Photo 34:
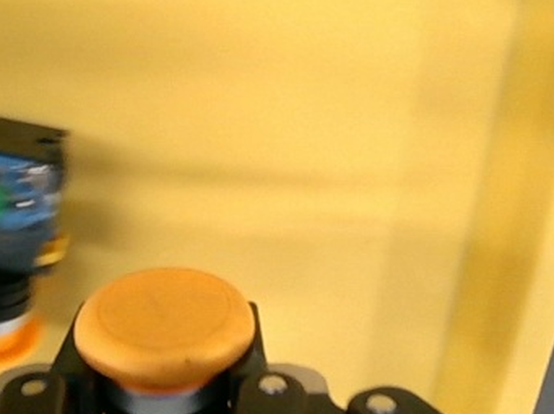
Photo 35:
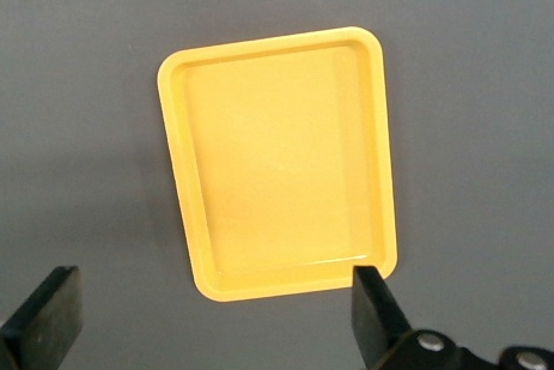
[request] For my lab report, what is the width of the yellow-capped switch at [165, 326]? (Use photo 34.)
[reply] 0.037 m
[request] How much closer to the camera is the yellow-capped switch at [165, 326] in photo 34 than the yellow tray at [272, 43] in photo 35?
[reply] 0.408 m
